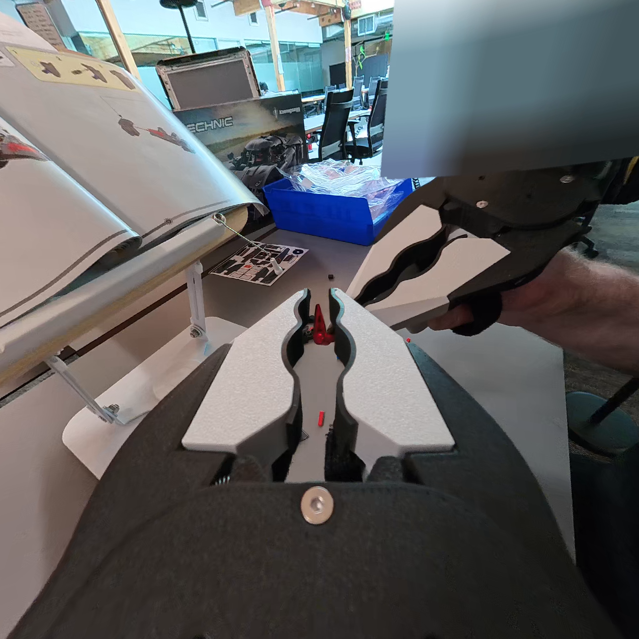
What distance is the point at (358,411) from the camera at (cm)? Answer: ~7.1cm
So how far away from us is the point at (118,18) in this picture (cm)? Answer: ~471.1cm
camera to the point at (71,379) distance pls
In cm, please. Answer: ~21.6cm
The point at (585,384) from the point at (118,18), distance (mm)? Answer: ~8078mm
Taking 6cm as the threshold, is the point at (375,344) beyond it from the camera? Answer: Yes
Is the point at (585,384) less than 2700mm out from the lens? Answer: Yes
